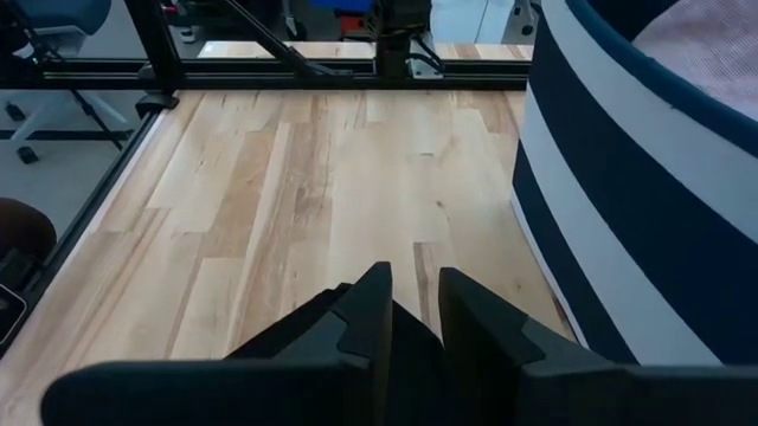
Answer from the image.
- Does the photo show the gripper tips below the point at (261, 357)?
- No
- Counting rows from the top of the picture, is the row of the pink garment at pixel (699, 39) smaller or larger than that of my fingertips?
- Smaller
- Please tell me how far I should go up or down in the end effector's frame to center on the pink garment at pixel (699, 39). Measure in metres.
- 0.075 meters up
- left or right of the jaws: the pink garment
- Right
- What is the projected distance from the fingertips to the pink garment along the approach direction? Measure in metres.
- About 0.156 meters
